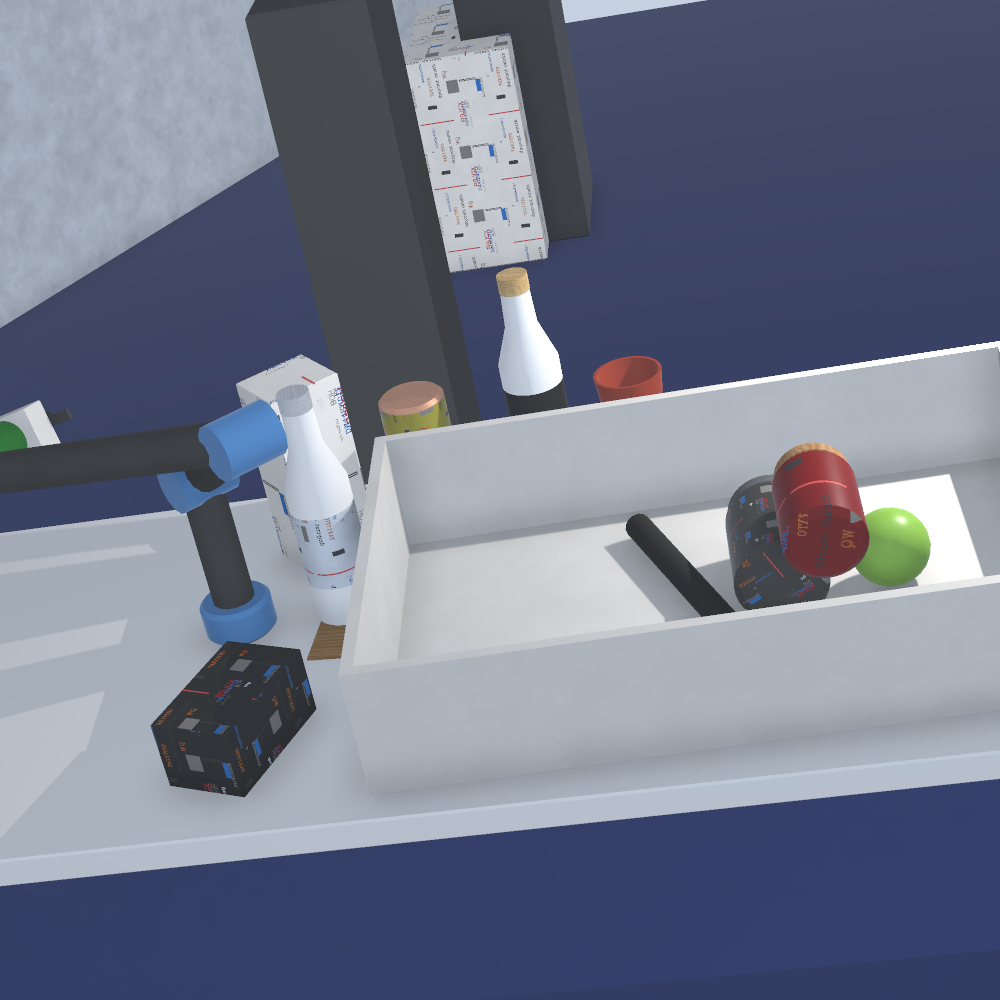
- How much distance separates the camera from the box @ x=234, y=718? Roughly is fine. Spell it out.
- One hundred seventy-five centimetres
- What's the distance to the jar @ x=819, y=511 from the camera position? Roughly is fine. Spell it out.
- One hundred seventy-one centimetres
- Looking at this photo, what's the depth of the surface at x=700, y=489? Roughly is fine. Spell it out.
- Two hundred two centimetres
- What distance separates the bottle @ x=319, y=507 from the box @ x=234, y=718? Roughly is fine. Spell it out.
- Twenty-four centimetres
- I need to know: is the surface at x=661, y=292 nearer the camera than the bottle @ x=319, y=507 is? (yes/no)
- No
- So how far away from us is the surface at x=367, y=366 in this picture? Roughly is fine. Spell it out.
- Three hundred forty-four centimetres
